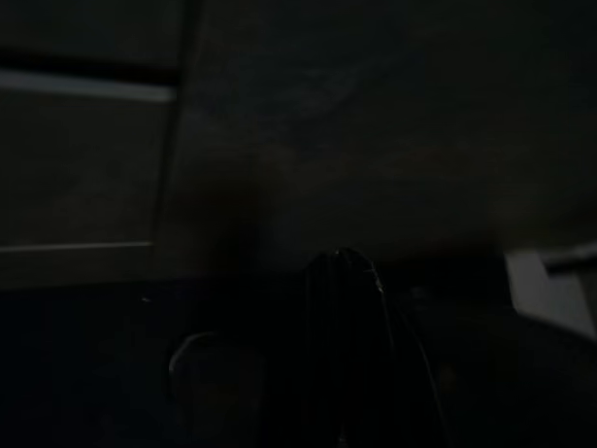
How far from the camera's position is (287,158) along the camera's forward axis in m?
0.22

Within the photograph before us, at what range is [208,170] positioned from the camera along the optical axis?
22.3cm

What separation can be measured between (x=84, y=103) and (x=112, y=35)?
0.151 ft

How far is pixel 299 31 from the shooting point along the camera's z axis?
0.14 meters

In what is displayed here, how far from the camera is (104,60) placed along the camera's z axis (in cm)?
14.0

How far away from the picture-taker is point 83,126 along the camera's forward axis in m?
0.18

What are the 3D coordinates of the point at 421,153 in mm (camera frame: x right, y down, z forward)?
(82, -47, 257)

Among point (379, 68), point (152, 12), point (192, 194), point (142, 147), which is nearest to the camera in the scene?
point (152, 12)

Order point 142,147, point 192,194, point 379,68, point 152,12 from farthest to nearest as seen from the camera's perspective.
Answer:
1. point 192,194
2. point 142,147
3. point 379,68
4. point 152,12

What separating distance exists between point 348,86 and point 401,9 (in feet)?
0.15

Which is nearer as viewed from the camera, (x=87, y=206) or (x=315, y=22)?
(x=315, y=22)

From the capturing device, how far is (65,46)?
0.13m

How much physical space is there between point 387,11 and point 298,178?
0.432 feet

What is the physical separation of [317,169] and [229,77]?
0.10m

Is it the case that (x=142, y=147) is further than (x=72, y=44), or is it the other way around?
(x=142, y=147)

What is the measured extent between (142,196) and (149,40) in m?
0.15

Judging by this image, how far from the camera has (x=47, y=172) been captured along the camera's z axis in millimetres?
202

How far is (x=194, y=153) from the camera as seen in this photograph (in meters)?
0.22

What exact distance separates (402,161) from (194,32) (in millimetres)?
174

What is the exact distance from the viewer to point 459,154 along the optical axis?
26.5cm

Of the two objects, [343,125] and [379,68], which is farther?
[343,125]

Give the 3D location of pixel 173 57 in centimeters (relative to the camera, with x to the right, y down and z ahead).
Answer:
(-4.6, -6.1, 14.3)

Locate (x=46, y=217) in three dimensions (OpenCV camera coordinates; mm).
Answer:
(-175, -5, 273)
